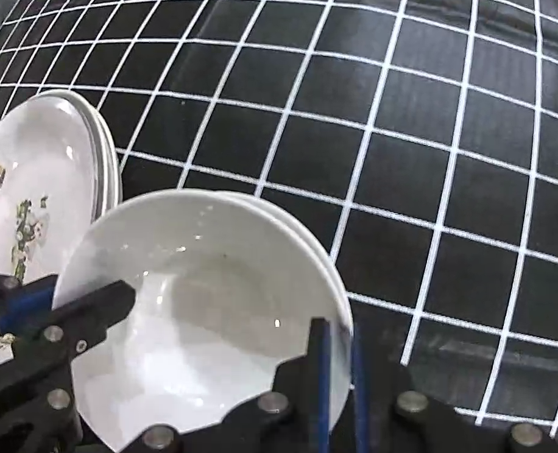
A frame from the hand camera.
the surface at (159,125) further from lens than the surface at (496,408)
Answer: yes
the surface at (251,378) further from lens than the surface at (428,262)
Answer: no
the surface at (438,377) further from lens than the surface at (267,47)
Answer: no
